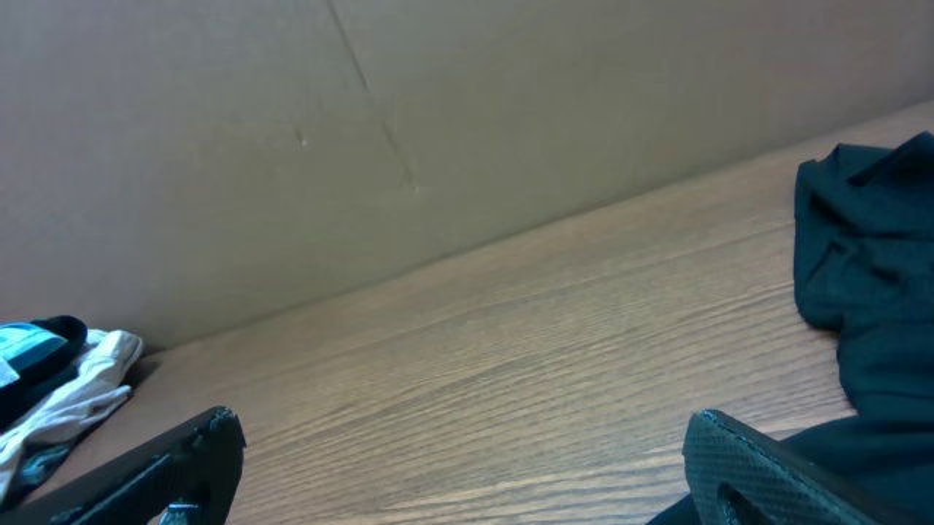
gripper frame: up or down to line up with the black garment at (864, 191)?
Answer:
down
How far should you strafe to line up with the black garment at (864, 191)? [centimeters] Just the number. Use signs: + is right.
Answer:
31.8
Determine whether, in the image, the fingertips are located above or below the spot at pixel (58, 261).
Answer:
below
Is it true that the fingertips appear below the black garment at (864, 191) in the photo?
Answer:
yes
